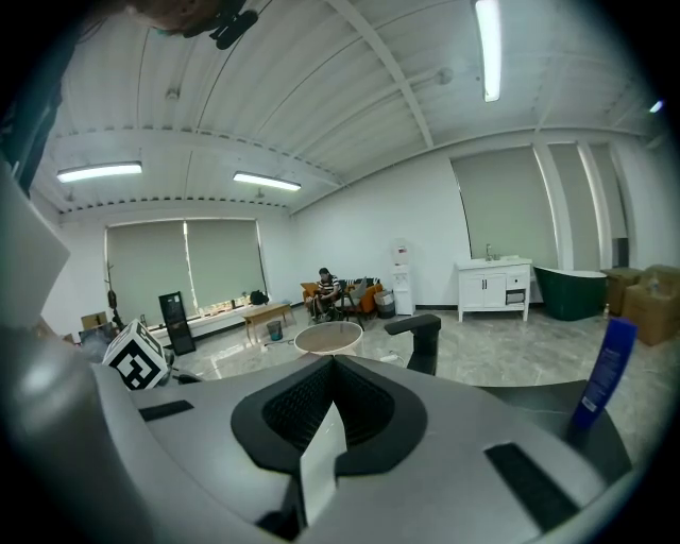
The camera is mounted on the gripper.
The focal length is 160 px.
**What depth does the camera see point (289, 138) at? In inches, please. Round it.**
Approx. 66 in.

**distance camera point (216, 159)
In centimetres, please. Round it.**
Approx. 162 cm.

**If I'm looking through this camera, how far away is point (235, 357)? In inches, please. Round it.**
Approx. 70 in.

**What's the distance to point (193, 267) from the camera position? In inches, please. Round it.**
Approx. 100 in.

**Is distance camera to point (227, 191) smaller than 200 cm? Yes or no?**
No.

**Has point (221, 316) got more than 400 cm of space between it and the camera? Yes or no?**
No.

